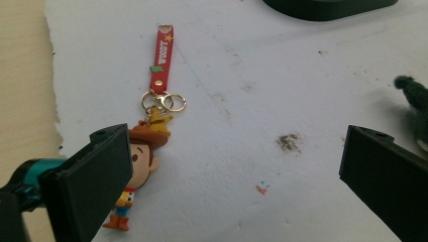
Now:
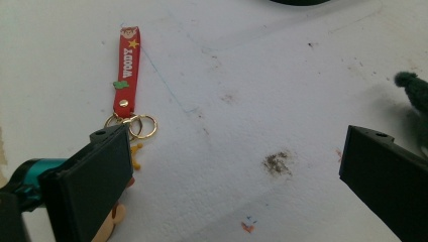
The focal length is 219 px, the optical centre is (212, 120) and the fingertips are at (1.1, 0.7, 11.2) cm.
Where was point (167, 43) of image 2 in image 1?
[195, 41]
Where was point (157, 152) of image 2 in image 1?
[185, 124]
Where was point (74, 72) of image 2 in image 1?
[116, 57]
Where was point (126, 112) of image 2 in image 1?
[161, 90]
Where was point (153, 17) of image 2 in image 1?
[184, 20]
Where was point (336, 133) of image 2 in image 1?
[341, 124]
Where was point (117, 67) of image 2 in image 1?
[154, 55]
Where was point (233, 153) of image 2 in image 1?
[250, 131]
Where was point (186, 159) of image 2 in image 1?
[209, 132]
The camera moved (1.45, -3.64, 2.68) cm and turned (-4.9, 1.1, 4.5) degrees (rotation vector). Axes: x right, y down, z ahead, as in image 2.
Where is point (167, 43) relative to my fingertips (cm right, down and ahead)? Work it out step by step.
Same point in image 1: (195, 41)
Lens distortion: small
Corrected for the turn = (195, 41) rotated by (4.9, -1.1, -4.5) degrees = (183, 21)
Shift in y = 21 - 43 = -22 px
Pixels from centre = 21 - 120 = -99 px
Depth = (focal length * move down - pixels from centre * move ahead) / shift = (219 * (-3.64) - (-99) * 2.68) / (-22) = (-797.16 - (-265.32)) / (-22) = -531.84 / (-22) = 24.2 cm
Right of the camera = (x - centre x) * depth / focal length = (167 - 212) * 24.2 / 219 = -5.0 cm
Down from the camera = (y - centre y) * depth / focal length = (43 - 120) * 24.2 / 219 = -8.5 cm
From the fingertips = (right, down, depth) - fingertips = (-5.0, -8.5, 24.2) - (1.1, 0.7, 11.2) = (-6.1, -9.2, 13.0) cm
Between the fingers? no
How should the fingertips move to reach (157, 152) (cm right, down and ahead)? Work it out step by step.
Same point in image 1: (185, 124)
Lens distortion: small
Corrected for the turn = (185, 124) rotated by (4.9, -1.1, -4.5) degrees = (180, 108)
Shift in y = 108 - 152 = -44 px
Pixels from centre = 108 - 120 = -12 px
Depth = (focal length * move down - pixels from centre * move ahead) / shift = (219 * (-3.64) - (-12) * 2.68) / (-44) = (-797.16 - (-32.16)) / (-44) = -765 / (-44) = 17.4 cm
Right of the camera = (x - centre x) * depth / focal length = (157 - 212) * 17.4 / 219 = -4.4 cm
Down from the camera = (y - centre y) * depth / focal length = (152 - 120) * 17.4 / 219 = 2.5 cm
From the fingertips = (right, down, depth) - fingertips = (-4.4, 2.5, 17.4) - (1.1, 0.7, 11.2) = (-5.5, 1.8, 6.2) cm
Between the fingers? no
